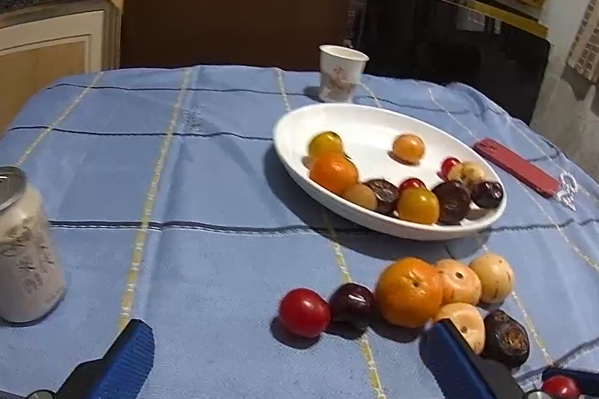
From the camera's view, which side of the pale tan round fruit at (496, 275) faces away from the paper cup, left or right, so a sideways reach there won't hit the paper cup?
right

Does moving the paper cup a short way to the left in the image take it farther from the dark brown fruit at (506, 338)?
yes

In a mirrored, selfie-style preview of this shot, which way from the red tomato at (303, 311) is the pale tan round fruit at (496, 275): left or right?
left

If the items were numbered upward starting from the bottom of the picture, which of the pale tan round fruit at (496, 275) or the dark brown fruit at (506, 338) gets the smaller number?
the dark brown fruit

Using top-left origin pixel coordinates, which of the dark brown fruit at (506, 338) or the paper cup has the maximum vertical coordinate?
the dark brown fruit

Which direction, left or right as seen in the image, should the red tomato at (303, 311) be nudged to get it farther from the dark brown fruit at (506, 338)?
left

